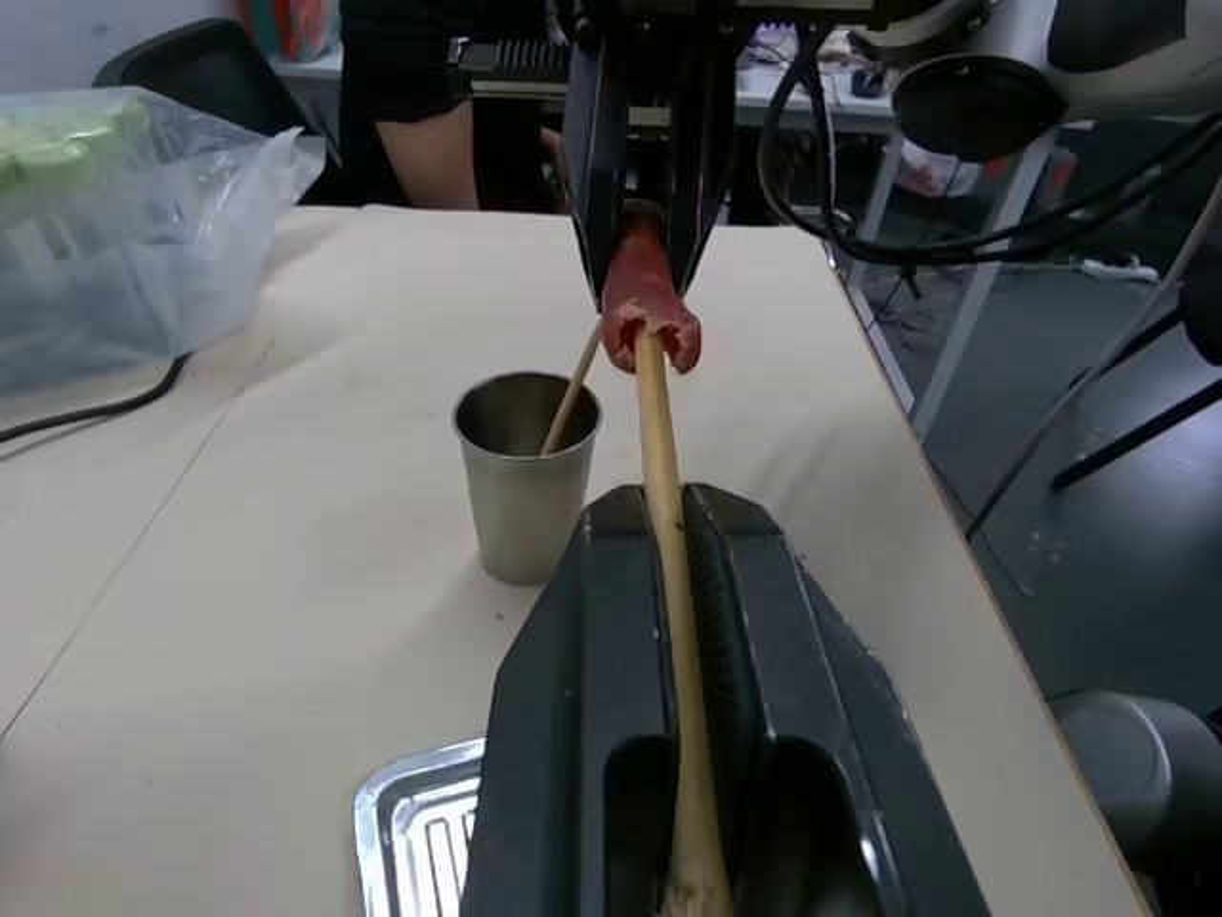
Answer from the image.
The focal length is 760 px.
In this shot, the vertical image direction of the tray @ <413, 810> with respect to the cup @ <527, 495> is down.
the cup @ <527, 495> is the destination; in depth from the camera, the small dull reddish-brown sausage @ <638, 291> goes farther
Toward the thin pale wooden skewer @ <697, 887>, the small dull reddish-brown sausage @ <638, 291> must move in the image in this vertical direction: down.
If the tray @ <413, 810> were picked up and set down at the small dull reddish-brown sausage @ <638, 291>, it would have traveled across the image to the right.
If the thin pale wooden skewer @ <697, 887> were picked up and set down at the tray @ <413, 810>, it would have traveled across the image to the left.
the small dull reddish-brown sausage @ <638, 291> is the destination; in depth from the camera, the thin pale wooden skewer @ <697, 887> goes farther
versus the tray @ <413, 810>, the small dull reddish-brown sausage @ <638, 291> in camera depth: closer
